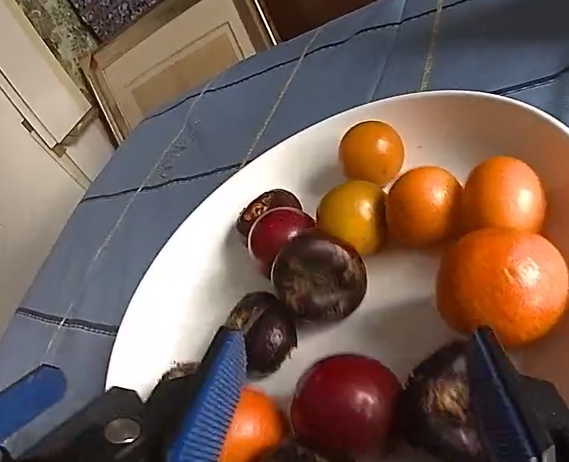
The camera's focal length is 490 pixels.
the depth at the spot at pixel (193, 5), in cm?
That's 114.4 cm.
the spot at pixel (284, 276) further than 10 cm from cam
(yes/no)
yes
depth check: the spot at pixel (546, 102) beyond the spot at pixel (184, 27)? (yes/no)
no
